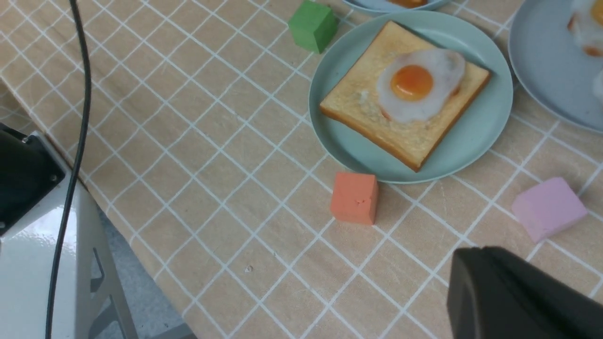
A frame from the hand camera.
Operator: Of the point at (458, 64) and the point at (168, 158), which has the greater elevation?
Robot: The point at (458, 64)
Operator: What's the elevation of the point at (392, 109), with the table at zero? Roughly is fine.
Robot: ~20 millimetres
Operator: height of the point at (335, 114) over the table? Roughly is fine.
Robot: ~18 millimetres
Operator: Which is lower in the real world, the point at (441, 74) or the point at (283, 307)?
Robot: The point at (283, 307)
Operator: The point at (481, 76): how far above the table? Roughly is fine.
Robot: ~19 millimetres
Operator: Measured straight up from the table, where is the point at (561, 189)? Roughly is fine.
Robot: ~34 millimetres
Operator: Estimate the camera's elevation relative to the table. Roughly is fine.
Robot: ~374 millimetres
